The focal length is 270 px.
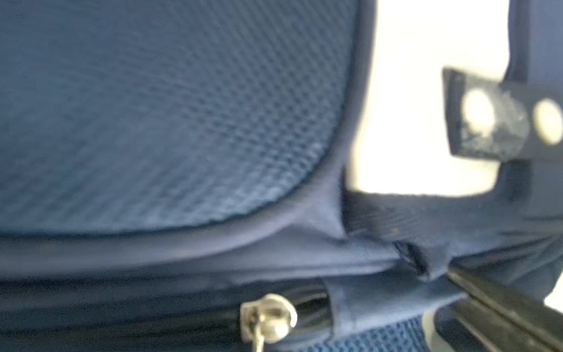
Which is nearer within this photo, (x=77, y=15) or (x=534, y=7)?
(x=77, y=15)

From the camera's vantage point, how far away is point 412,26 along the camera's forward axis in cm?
7.4

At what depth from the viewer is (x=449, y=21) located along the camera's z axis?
8.2cm

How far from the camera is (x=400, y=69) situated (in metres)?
0.07

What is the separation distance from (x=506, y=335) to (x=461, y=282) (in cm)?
1.5

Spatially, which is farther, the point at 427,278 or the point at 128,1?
the point at 427,278

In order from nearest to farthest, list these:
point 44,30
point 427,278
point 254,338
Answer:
point 44,30
point 254,338
point 427,278

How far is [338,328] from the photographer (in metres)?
0.08

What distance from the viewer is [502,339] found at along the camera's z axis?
85mm

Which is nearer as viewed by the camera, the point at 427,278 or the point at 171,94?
the point at 171,94

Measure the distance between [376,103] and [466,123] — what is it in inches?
1.24

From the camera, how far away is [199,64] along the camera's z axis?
5.0cm

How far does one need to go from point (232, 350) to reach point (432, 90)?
0.08m

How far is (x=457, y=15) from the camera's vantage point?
3.31 inches

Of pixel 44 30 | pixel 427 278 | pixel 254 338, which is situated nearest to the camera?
pixel 44 30

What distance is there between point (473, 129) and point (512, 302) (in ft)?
0.15

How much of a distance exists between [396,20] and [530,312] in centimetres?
8.2

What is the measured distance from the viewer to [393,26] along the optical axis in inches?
2.81

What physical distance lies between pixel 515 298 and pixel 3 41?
13.4cm

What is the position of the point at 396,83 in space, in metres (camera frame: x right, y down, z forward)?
(0.029, -0.022, 0.072)

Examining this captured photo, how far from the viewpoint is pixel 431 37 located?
7.9 centimetres

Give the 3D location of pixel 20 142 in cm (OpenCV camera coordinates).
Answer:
(-4.6, -0.5, 4.3)

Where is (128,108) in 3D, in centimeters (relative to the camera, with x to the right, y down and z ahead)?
(-2.8, -1.2, 4.7)
